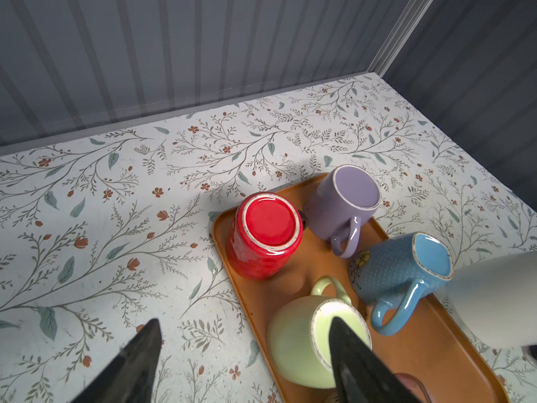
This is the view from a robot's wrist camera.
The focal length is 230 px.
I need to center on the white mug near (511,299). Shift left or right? Right.
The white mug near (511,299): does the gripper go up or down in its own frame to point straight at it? Down.
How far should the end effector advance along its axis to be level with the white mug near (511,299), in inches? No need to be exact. Approx. 4 inches.
